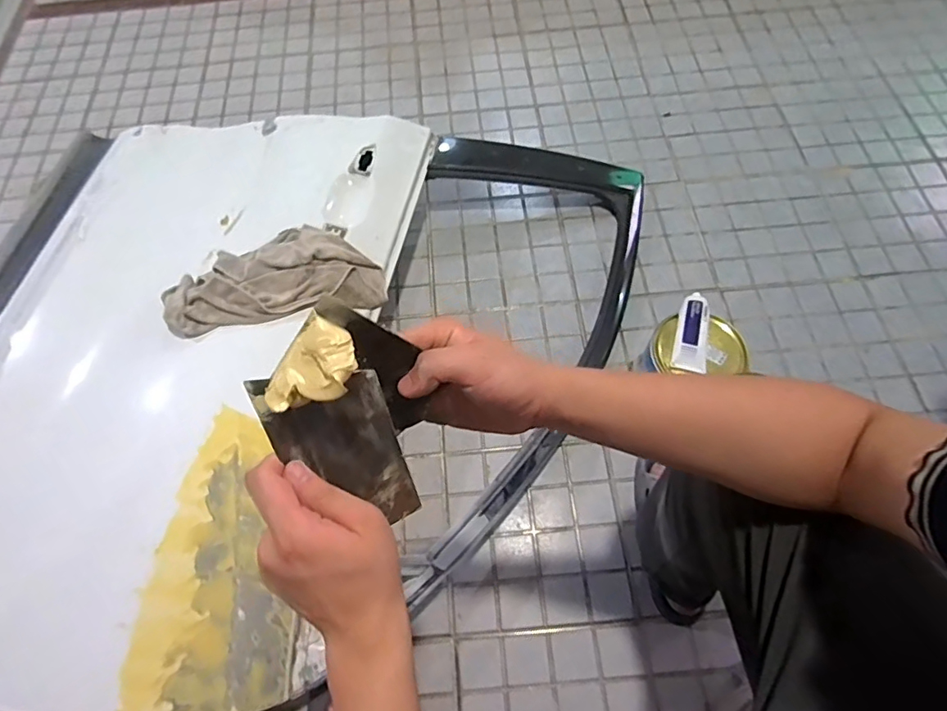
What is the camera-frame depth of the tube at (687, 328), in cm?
92.4
